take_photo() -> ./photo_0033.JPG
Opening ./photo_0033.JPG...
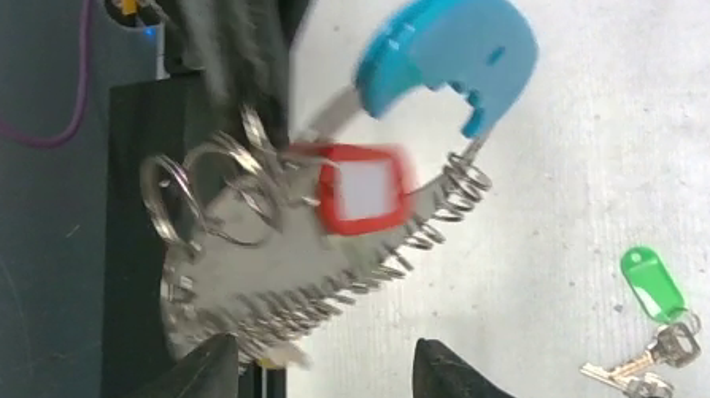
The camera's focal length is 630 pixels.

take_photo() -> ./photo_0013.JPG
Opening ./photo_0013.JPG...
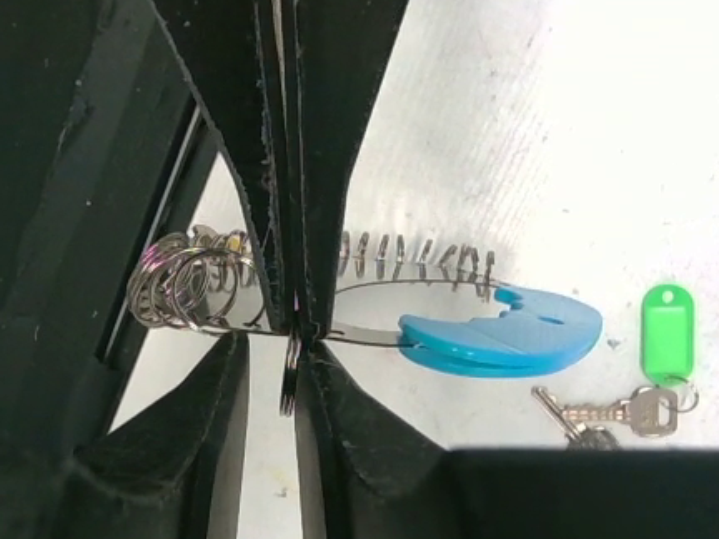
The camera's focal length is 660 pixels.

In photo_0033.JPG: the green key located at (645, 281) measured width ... 2.3 centimetres
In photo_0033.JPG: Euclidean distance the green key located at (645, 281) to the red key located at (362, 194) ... 31.0 centimetres
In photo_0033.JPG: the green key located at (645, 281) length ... 5.1 centimetres
